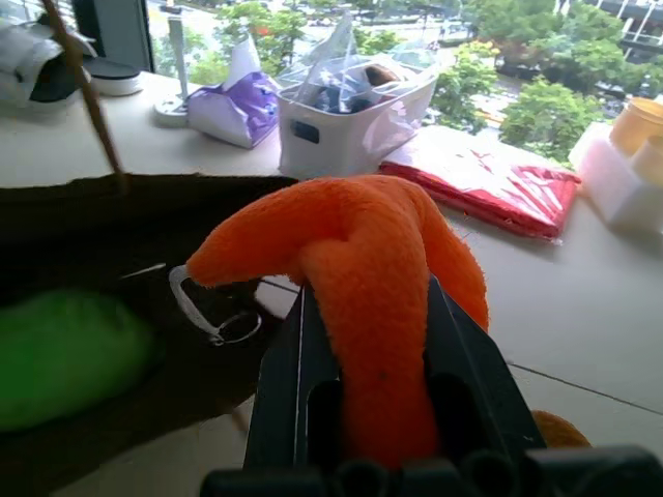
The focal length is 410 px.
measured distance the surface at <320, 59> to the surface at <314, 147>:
10.1cm.
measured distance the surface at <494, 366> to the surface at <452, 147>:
49.8cm.
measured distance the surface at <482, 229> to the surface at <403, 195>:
37.8cm.
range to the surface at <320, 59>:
45.4cm.
